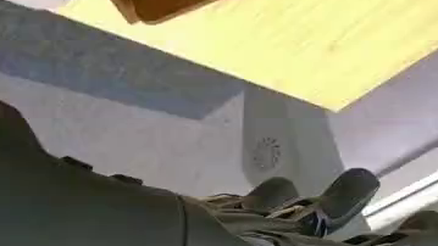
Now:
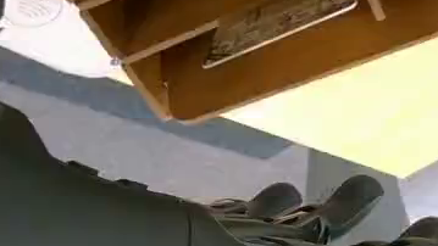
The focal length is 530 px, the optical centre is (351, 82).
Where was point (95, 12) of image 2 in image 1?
out of view
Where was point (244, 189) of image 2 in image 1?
[180, 151]
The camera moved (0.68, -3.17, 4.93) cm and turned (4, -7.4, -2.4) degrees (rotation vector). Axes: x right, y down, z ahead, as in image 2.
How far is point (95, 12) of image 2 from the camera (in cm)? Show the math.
In image 1: out of view, so can't triangulate
Depth by eye ≈ 20.3 cm
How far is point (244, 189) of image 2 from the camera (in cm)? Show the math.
In image 1: (180, 151)
Lens distortion: small
Without the rotation = (180, 151) rotated by (-4, 7.4, 2.4) degrees = (248, 180)
Parallax in y = 180 − 189 = -9 px, too small to triangulate
Depth by eye ≈ 238.4 cm
